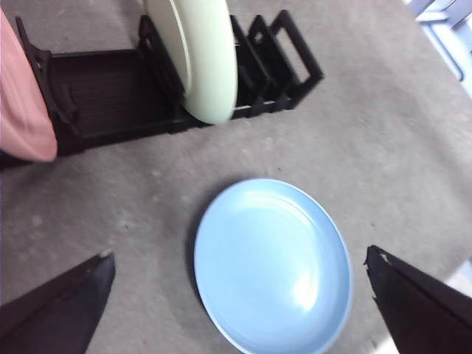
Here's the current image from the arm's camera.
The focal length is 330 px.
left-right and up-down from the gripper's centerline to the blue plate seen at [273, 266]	0.036 metres to the right, 0.164 metres down
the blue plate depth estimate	0.391 metres
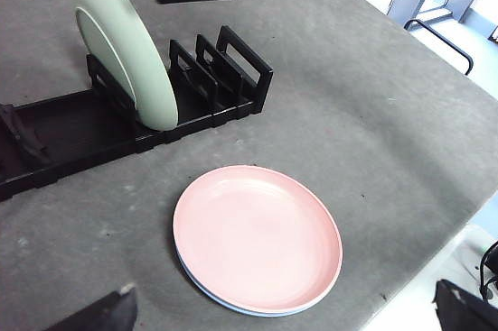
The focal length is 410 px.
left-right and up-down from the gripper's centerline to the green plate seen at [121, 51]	0.166 metres to the left, 0.062 metres up
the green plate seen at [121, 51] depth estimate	0.411 metres
